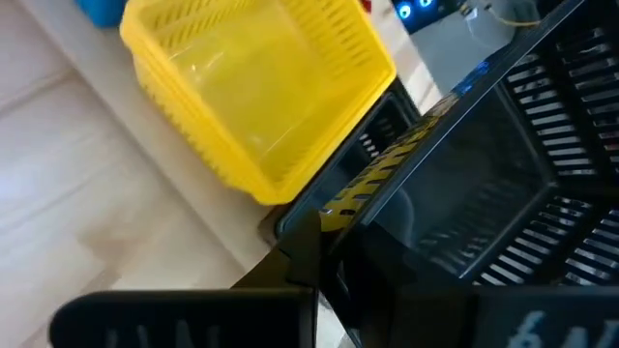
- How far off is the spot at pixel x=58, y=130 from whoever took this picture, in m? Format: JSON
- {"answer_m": 0.198}
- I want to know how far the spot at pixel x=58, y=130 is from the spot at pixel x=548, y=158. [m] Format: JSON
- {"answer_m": 0.300}
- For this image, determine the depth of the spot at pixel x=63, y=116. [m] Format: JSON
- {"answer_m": 0.200}
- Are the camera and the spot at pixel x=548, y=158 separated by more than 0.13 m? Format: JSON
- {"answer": true}
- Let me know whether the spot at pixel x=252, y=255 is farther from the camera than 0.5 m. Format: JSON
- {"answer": false}
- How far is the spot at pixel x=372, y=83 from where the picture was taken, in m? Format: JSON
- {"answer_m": 0.237}
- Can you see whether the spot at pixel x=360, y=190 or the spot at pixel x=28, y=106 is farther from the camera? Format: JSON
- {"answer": "spot at pixel x=28, y=106"}
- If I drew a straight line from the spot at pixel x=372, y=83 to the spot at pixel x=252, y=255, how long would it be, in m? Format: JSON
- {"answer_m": 0.153}
